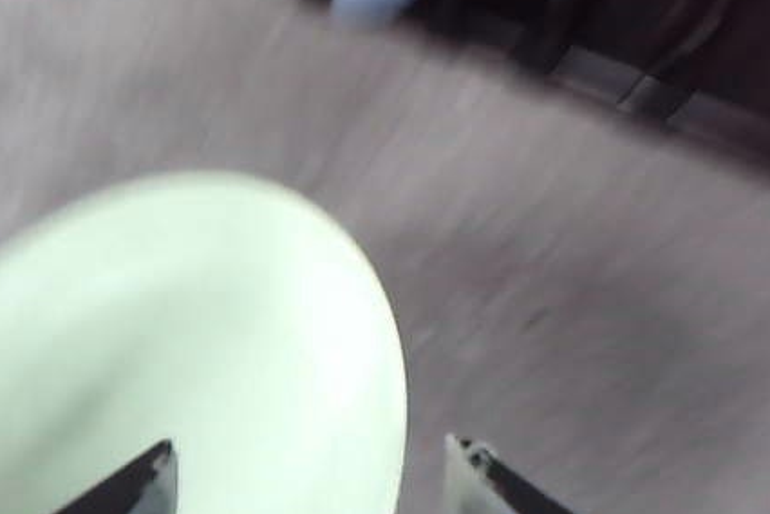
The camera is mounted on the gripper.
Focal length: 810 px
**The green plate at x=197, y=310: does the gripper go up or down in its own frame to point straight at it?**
For pointing at the green plate at x=197, y=310, the required vertical shift in the gripper's own frame is down.

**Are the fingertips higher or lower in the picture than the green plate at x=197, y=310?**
The fingertips are lower in the picture.

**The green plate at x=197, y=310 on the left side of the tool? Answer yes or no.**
Yes

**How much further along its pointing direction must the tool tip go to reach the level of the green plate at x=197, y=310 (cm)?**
The approach-axis offset between the TCP and the green plate at x=197, y=310 is 17.8 cm.

